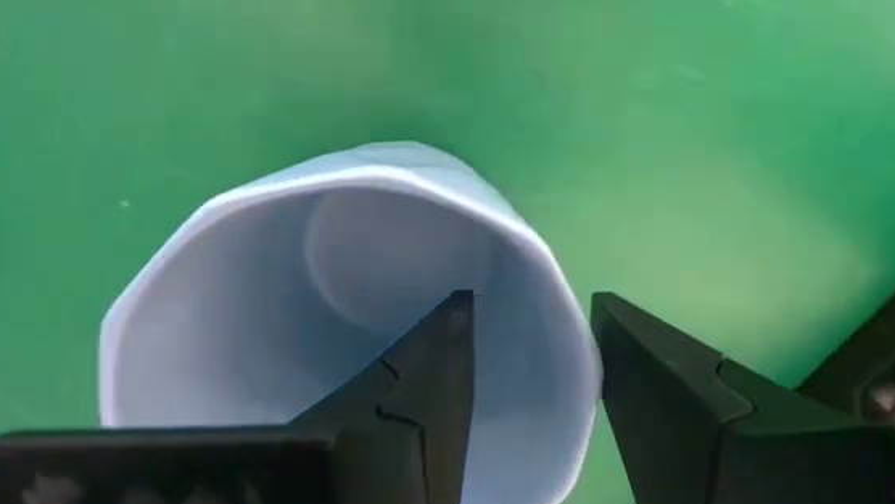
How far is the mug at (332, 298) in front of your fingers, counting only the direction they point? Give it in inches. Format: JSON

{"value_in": 1.7}

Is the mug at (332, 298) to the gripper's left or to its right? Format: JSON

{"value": "left"}

